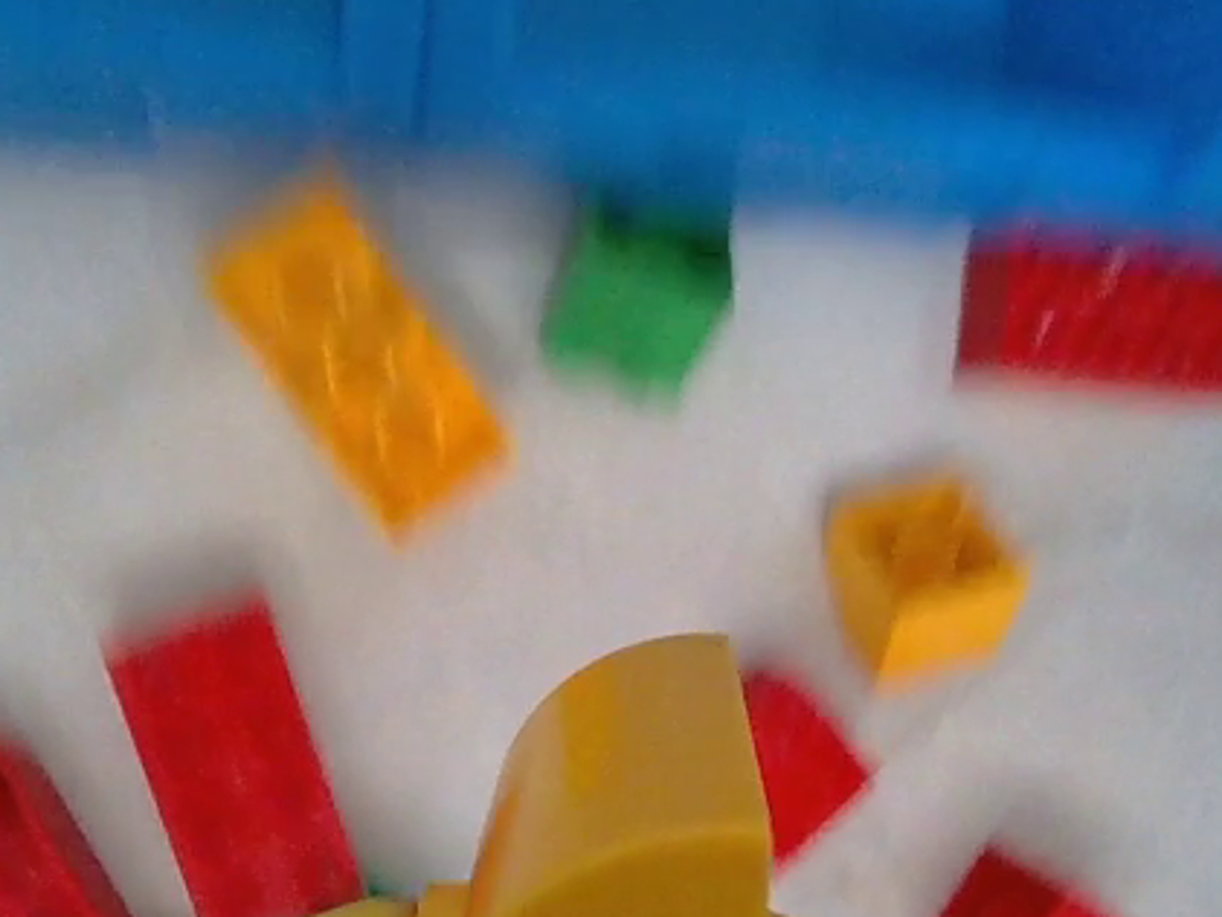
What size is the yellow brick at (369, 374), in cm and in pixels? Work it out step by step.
Physical size ~ 6.2 cm
Opposite edges: (263, 218), (449, 492)
Apparent size = sqrt((449 - 263)**2 + (492 - 218)**2) = 331 px
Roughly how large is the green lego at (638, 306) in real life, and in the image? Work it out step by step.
Physical size ~ 3.2 cm
Opposite edges: (615, 376), (667, 222)
Apparent size = sqrt((667 - 615)**2 + (376 - 222)**2) = 163 px
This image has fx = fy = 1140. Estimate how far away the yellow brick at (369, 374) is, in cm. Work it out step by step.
Depth = focal length * physical size / apparent size = 1140 * 6.2 / 331 = 21.4 cm
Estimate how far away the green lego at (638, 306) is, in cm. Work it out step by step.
Depth = focal length * physical size / apparent size = 1140 * 3.2 / 163 = 22.4 cm
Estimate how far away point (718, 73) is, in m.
0.195
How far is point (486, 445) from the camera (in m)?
0.222
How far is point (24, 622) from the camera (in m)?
0.227
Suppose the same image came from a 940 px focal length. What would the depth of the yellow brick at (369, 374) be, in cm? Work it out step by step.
Depth = focal length * physical size / apparent size = 940 * 6.2 / 331 = 17.6 cm
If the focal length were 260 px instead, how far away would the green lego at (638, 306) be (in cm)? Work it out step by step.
Depth = focal length * physical size / apparent size = 260 * 3.2 / 163 = 5.1 cm
